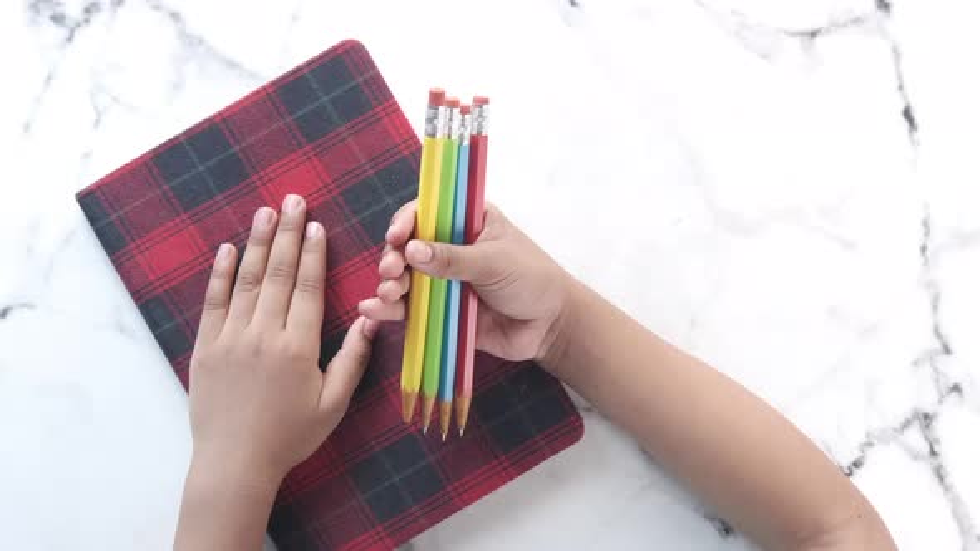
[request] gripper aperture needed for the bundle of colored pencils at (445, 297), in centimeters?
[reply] 3.7
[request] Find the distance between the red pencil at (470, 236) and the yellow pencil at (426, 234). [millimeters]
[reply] 27
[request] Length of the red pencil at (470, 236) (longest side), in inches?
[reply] 7.3
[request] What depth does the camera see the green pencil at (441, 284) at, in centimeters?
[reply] 80.0
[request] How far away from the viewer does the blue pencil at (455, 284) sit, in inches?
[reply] 31.5
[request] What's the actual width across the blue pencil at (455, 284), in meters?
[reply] 0.008
